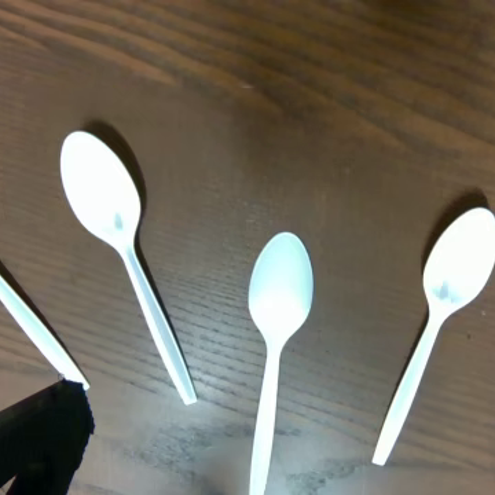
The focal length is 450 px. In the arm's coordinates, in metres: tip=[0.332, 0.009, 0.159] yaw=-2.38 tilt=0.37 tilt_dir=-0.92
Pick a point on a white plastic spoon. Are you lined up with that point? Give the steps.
White plastic spoon: at (281, 283)
Spot straight below the gripper: (277, 282)
Error right in the image: about 0.002 m
Error up in the image: about -0.002 m
Image right, in the arm's axes = (cos(yaw), sin(yaw)) = (cos(-2.38), sin(-2.38)) = (-0.724, -0.690)
Image up, in the arm's axes = (-sin(yaw), cos(yaw)) = (0.690, -0.724)
Move = error right * image right + error up * image up = 0.002 * (-0.724, -0.690) + (-0.002) * (0.690, -0.724) = (-0.003, 0.000) m
Goal = tip + move = (0.332, 0.009) + (-0.003, 0.000) = (0.329, 0.009) m
Length of the move = sqrt((-0.003)^2 + 0.000^2) = 0.003 m
Lined up (within 0.02 m)? 0.003 < 0.02, so yes
